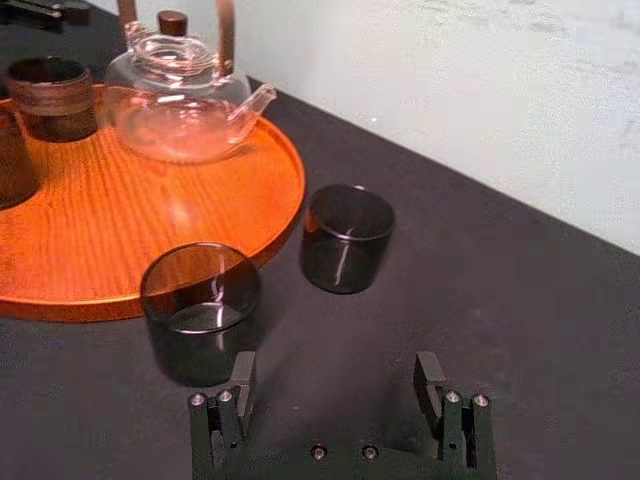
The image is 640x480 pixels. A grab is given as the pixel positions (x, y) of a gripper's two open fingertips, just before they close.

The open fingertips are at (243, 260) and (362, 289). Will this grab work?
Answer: No

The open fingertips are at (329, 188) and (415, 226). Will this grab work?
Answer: No

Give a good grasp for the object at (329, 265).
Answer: [[292, 223], [398, 251]]

